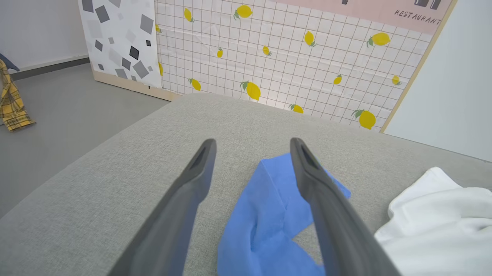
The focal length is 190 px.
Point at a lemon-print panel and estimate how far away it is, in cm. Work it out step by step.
Position in the image: (288, 57)
Endpoints: (155, 33), (407, 81)
Apparent size = √((407 − 155)² + (81 − 33)²) = 257 px
Real size ≈ 124.4 cm
Depth = focal length × real size / apparent size = 190 × 124.4 / 257 = 92.0 cm
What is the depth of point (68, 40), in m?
1.36
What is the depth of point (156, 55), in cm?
104.4
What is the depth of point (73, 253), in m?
0.17
